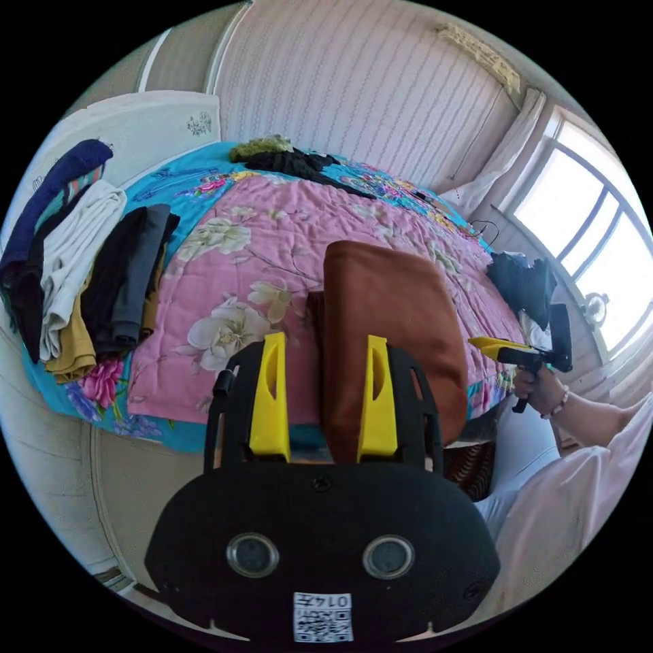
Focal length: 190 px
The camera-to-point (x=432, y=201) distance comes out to 122.9 cm.
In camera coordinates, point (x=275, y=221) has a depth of 43.1 cm.
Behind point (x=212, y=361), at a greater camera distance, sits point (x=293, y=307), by 7.5 cm.
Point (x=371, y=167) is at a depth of 138.0 cm.
